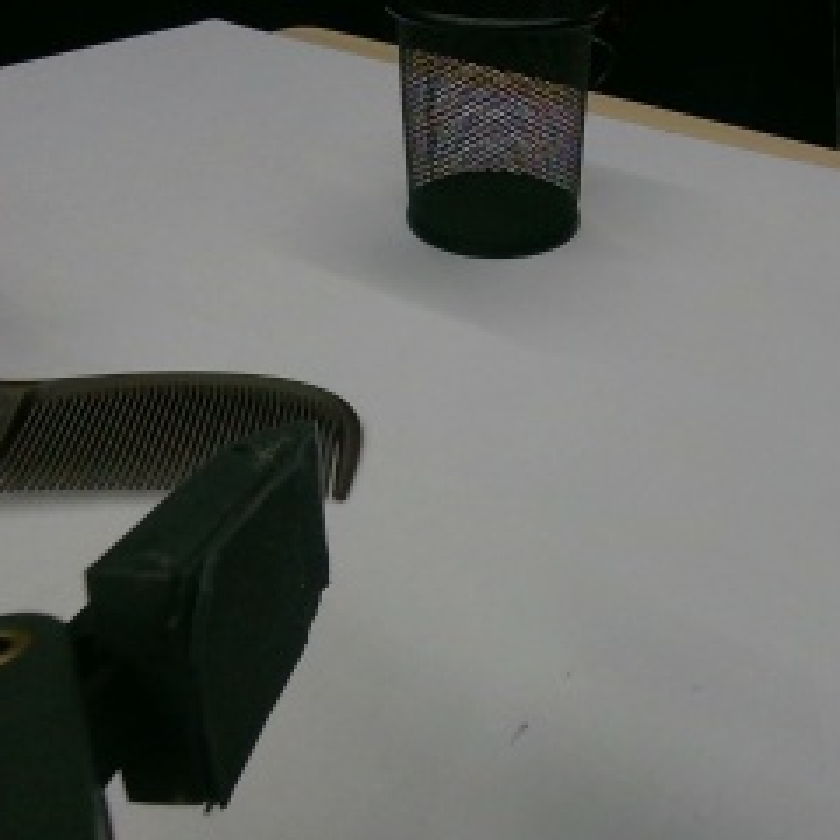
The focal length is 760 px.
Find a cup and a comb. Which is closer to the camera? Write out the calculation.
Cup: pixel (495, 57), depth ≈ 28.4 cm
Comb: pixel (92, 432), depth ≈ 23.3 cm
Compare the depths: 23.3 < 28.4
Closer: comb
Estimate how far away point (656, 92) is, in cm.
201.1
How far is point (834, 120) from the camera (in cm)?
180.1
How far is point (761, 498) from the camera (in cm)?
23.7
